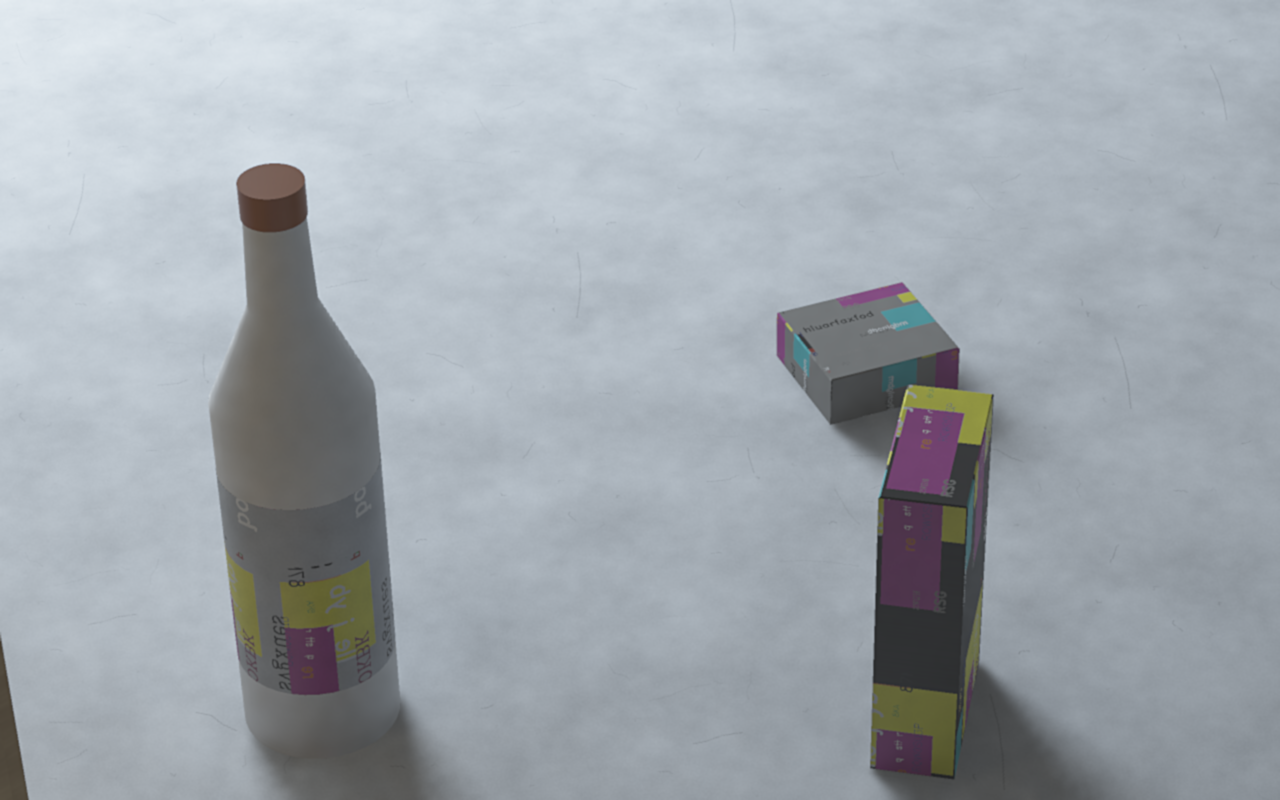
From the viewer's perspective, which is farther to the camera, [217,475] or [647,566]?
[647,566]

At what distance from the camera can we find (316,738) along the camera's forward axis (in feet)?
5.115

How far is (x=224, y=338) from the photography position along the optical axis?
1.857m

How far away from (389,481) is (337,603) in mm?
235

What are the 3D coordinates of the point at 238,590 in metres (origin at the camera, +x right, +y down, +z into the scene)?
(-0.187, 0.089, 1.526)

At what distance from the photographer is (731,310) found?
6.138ft

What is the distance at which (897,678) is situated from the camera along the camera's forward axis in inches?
59.70

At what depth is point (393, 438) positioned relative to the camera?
177.6 centimetres

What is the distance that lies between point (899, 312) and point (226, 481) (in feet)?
1.545

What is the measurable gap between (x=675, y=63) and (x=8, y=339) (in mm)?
487

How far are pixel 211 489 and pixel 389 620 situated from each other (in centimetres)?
22.4

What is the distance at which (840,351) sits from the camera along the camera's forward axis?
178.2 cm

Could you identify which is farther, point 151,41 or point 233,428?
point 151,41

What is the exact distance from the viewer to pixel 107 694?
1.607 meters

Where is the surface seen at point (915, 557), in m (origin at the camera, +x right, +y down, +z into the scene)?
(0.124, 0.071, 1.473)

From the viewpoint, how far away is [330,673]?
1.537 metres

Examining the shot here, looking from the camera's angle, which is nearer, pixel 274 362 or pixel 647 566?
pixel 274 362
